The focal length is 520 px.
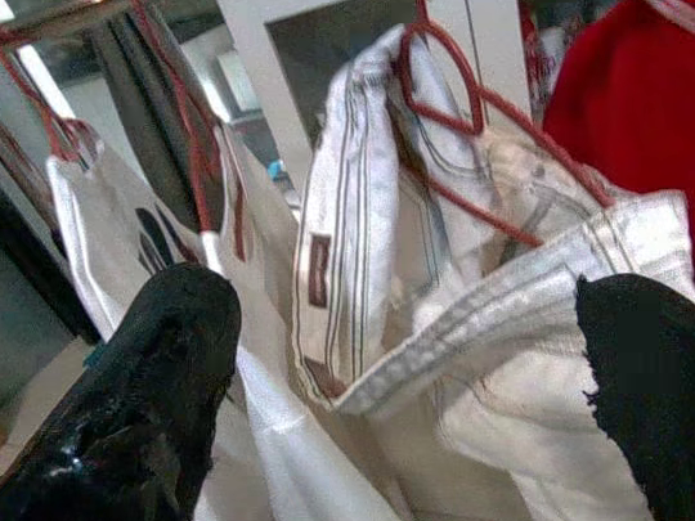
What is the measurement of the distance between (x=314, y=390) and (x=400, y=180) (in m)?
0.147

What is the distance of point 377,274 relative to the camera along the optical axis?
0.356m

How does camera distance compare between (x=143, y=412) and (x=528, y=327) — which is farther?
(x=528, y=327)

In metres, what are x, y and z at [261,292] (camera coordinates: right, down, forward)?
(-0.059, 0.022, 0.362)

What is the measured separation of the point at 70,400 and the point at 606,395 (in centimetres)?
8.6

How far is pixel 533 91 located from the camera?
28.48 inches

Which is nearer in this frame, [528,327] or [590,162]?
[528,327]

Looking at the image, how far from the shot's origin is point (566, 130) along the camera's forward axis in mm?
390

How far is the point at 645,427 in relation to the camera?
8.2 centimetres

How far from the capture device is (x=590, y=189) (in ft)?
1.167

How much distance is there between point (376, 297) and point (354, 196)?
0.072 metres

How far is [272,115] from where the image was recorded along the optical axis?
0.871 m

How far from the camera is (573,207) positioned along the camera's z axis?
1.185 feet

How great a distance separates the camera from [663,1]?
0.936 feet

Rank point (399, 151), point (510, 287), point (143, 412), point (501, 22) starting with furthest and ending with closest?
point (501, 22) > point (399, 151) > point (510, 287) > point (143, 412)

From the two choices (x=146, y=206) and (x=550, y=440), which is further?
(x=146, y=206)

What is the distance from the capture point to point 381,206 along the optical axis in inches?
13.50

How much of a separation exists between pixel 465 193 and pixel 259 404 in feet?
0.596

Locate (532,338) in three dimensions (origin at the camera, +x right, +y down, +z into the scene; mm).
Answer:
(91, 39, 256)

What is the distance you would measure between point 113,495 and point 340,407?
24.2 centimetres

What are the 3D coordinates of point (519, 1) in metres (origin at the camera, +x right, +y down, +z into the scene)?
(0.224, -0.338, 0.660)

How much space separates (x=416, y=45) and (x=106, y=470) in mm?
297

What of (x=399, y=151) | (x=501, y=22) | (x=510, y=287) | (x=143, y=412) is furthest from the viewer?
(x=501, y=22)
